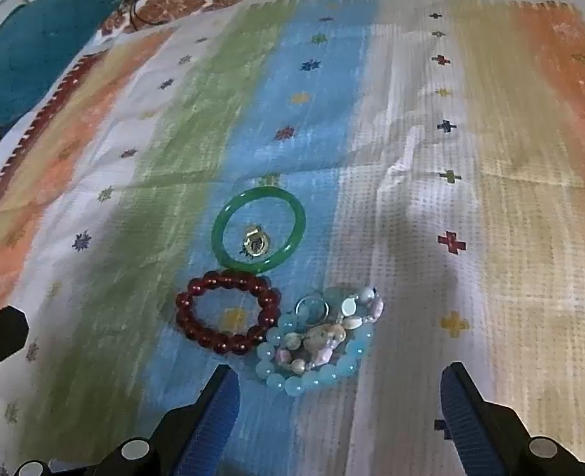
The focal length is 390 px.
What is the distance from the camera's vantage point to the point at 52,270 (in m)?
0.332

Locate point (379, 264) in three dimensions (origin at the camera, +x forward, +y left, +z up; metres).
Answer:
(0.243, -0.055, -0.017)

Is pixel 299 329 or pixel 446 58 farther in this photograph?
pixel 446 58

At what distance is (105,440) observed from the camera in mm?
221

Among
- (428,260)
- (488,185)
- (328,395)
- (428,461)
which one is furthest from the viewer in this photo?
(488,185)

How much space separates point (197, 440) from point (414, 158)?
0.849 feet

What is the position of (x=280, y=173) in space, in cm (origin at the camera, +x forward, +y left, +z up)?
(31.7, 1.0, 5.3)

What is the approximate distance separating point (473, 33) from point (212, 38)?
35.9 cm

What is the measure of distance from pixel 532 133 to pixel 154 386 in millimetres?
351

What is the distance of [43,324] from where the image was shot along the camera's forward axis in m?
0.294

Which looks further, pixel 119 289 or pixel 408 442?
pixel 119 289

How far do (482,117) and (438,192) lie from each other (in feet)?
0.328

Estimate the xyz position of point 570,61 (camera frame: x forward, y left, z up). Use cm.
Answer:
(33.2, -30.9, 21.7)

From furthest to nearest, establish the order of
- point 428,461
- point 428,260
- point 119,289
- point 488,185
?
point 119,289 → point 488,185 → point 428,260 → point 428,461

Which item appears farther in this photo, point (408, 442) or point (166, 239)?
point (166, 239)

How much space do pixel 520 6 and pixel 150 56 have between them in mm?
563

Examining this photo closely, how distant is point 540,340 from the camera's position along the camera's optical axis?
0.188m

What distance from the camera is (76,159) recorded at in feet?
1.427

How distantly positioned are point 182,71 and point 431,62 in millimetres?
315

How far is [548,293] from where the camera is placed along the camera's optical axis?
201mm

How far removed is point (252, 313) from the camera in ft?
0.831

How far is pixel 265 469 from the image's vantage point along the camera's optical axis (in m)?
0.192

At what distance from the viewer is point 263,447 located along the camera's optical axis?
7.87 inches
